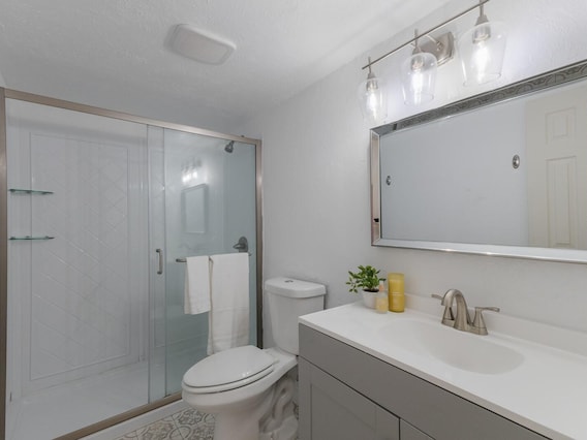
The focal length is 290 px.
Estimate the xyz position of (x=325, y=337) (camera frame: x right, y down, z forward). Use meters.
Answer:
(0.12, 0.44, 1.07)

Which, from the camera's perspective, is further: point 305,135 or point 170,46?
point 305,135

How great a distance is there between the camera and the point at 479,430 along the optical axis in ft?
2.09

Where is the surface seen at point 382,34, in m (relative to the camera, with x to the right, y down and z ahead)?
(0.42, -0.86, 1.33)

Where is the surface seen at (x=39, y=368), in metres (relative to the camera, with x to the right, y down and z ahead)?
(-1.76, 1.03, 2.02)

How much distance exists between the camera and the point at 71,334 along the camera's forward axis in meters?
2.15

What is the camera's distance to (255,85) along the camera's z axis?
5.97ft

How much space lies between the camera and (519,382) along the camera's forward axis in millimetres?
706

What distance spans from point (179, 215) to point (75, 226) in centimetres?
90

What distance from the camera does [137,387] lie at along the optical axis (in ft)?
6.80

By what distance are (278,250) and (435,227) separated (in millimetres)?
1135

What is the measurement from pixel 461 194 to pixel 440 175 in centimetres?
12

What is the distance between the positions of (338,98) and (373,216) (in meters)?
0.71

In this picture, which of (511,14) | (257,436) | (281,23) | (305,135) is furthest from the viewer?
(305,135)

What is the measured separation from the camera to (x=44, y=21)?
1229mm

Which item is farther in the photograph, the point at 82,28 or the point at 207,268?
the point at 207,268

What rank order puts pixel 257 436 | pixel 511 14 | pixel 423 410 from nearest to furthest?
pixel 423 410, pixel 511 14, pixel 257 436

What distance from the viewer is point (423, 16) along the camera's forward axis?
1201 millimetres

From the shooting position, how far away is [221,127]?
2597 millimetres

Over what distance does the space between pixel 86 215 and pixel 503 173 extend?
261 cm

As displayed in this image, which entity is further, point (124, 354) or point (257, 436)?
point (124, 354)

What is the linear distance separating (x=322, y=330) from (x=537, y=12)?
1.28 metres

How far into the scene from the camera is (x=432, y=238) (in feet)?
3.98
